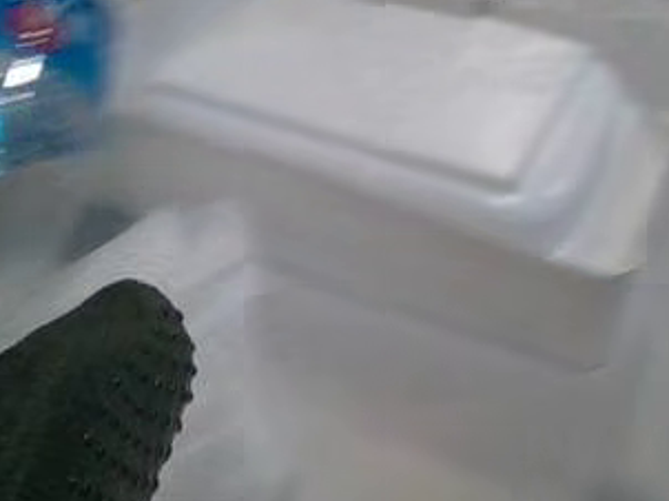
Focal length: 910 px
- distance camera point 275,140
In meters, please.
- About 0.210 m from the camera.
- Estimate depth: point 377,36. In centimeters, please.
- 23.4 cm.
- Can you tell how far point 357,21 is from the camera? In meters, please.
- The depth is 0.240 m.
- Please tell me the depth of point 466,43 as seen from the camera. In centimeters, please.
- 23.0 cm.
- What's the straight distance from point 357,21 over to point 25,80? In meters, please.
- Close to 0.094 m.
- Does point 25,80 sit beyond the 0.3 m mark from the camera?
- no
